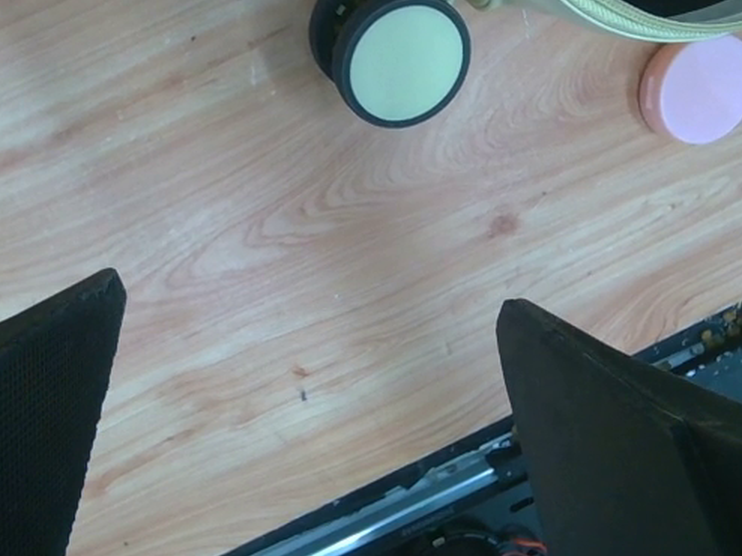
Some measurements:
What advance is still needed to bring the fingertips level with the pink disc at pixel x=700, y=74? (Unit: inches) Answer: Roughly 7.0 in.
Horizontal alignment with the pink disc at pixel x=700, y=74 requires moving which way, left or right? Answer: Right.
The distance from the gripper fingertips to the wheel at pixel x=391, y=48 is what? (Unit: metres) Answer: Roughly 0.129 m.
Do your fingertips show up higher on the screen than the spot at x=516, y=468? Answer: Yes.
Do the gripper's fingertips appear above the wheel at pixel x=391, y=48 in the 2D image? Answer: No.
